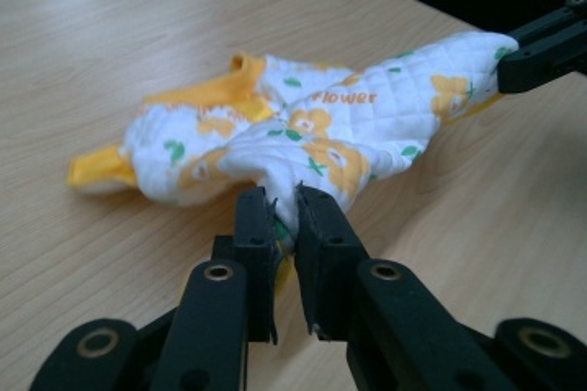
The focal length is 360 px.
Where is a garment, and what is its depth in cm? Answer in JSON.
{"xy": [322, 126], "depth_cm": 16.9}
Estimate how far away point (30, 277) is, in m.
0.190
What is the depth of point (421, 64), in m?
0.179
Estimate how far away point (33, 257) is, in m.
0.197
